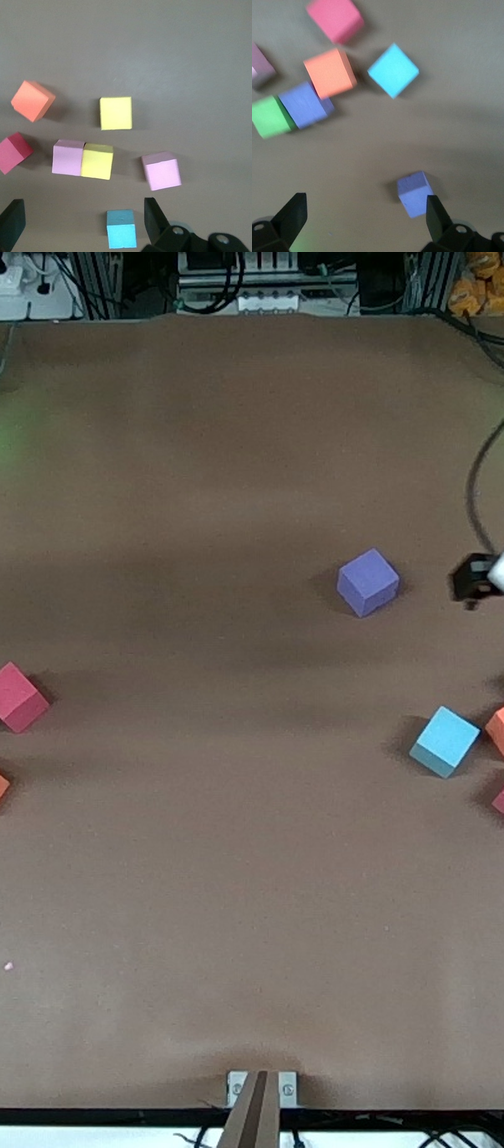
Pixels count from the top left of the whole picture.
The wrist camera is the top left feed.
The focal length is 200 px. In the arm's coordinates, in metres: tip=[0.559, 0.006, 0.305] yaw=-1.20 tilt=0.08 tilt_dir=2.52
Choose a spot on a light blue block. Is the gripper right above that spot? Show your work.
Light blue block: pixel (121, 228)
Where the gripper would land: (100, 132)
Error right in the image ≈ 0.044 m
Error up in the image ≈ -0.203 m
Image right, in the arm's axes = (cos(yaw), sin(yaw)) = (cos(-1.20), sin(-1.20)) = (0.362, -0.932)
Image up, in the arm's axes = (-sin(yaw), cos(yaw)) = (0.932, 0.362)
Move = error right × image right + error up × image up = 0.044 × (0.362, -0.932) + (-0.203) × (0.932, 0.362) = (-0.173, -0.114) m
New position = tip + move = (0.559, 0.006) + (-0.173, -0.114) = (0.386, -0.108) m
Length of the move = √((-0.173)² + (-0.114)²) = 0.207 m
Lined up (within 0.02 m)? 0.207 ≥ 0.02, so no
